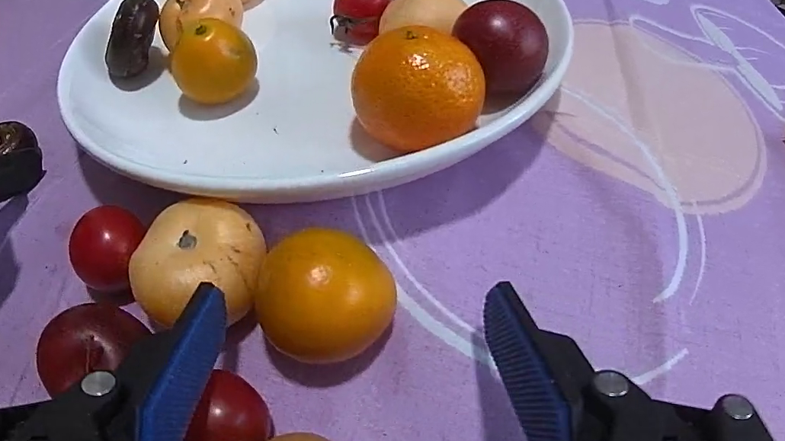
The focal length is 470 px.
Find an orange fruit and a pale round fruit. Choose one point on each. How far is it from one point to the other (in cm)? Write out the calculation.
Orange fruit: pixel (418, 82), depth ≈ 15.3 cm
Pale round fruit: pixel (418, 7), depth ≈ 19.9 cm
Difference in the image plane ≈ 4.5 cm
Depth difference = 19.9 - 15.3 = 4.6 cm
Straight-line distance = √(difference in the image plane² + depth difference²) = √(4.5² + 4.6²) = 6.4 cm
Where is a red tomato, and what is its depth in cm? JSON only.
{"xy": [108, 234], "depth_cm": 13.9}
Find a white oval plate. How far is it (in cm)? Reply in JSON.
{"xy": [290, 141], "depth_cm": 18.8}
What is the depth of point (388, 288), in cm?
12.3
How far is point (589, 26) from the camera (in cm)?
26.2
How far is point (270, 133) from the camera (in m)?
0.192
